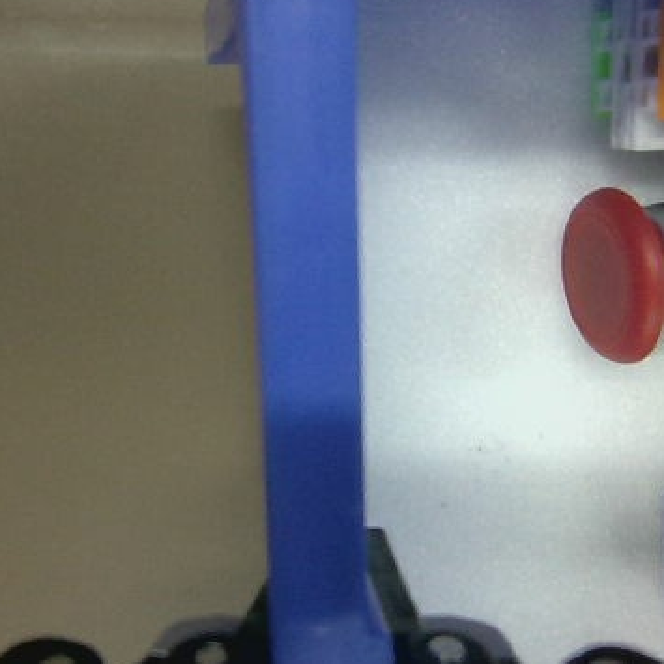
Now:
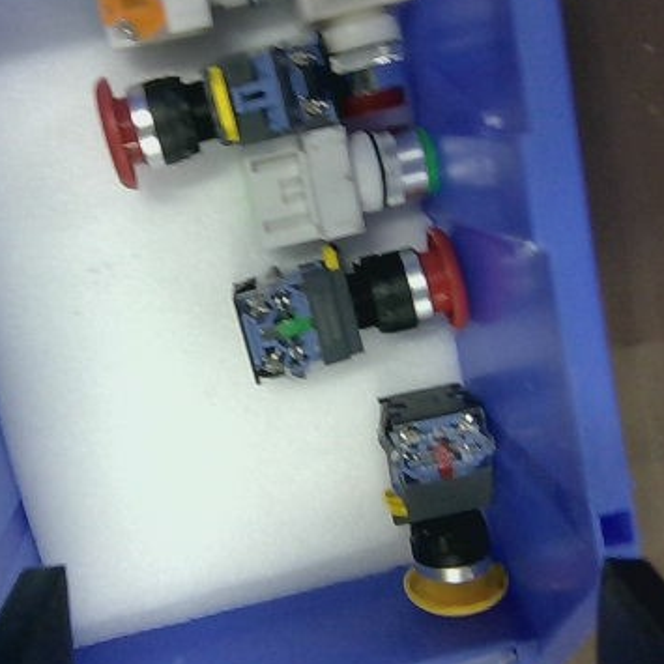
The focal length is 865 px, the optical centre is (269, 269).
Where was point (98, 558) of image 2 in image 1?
hidden
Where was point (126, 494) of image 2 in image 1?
hidden
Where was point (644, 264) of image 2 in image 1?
out of view
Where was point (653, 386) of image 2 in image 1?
out of view
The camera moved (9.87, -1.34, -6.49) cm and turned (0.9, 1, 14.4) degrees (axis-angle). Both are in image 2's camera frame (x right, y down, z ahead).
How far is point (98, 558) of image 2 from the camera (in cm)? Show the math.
Same point in image 1: hidden, so can't triangulate
Depth ≈ 35.1 cm
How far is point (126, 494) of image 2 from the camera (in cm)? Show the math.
Same point in image 1: hidden, so can't triangulate
Depth ≈ 34.7 cm
